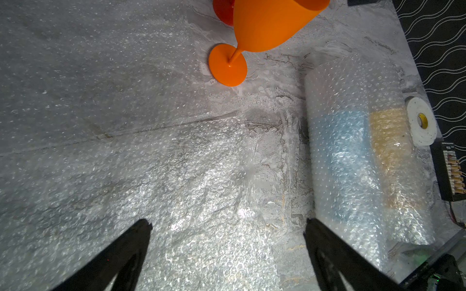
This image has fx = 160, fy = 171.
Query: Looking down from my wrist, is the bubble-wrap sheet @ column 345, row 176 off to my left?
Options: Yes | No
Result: No
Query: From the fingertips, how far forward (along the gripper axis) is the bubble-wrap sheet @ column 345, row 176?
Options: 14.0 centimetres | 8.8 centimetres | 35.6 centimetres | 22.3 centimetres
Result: 14.0 centimetres
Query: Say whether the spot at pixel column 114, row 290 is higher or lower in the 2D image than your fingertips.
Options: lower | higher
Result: lower
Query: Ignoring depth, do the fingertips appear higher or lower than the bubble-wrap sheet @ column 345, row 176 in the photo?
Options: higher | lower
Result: lower
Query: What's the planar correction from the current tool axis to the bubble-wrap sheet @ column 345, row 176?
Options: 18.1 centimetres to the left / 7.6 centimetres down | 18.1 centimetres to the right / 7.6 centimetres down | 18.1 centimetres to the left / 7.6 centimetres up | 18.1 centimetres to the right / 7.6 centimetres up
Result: 18.1 centimetres to the right / 7.6 centimetres down
